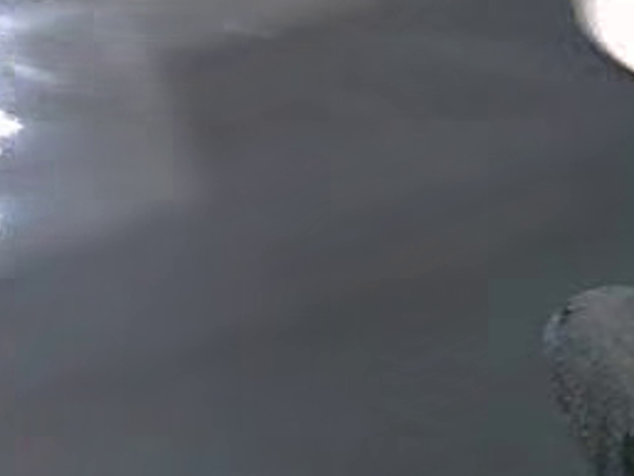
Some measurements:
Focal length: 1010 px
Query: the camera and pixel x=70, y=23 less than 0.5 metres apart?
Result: yes
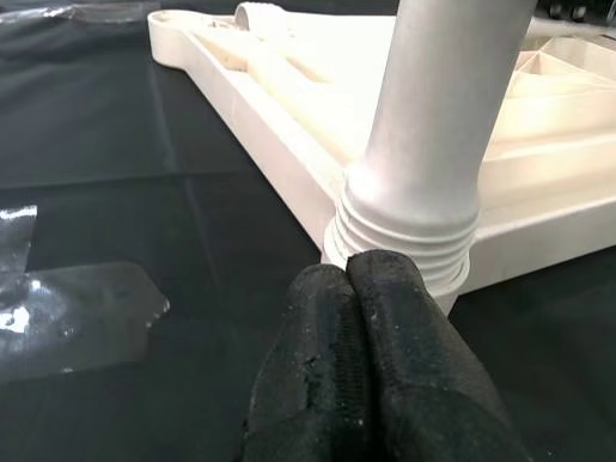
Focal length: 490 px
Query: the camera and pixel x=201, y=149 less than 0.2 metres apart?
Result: no
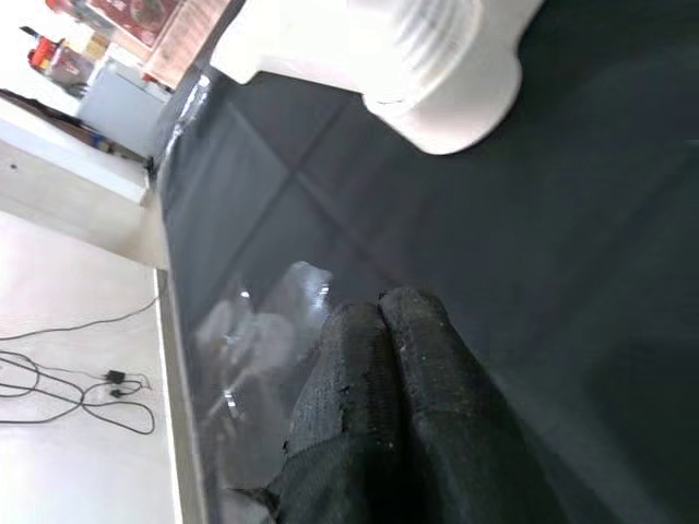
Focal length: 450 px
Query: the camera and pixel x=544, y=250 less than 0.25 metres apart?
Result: yes
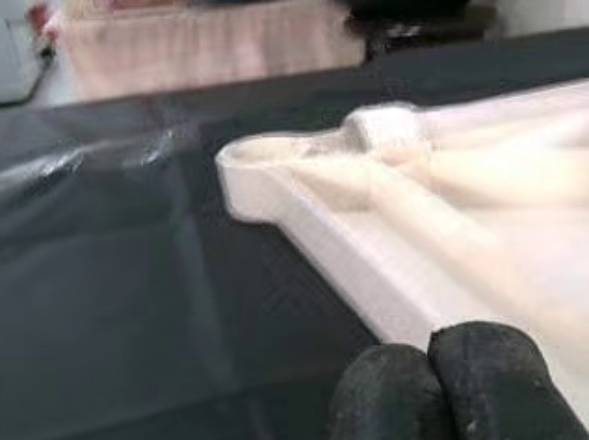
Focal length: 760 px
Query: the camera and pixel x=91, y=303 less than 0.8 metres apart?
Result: yes
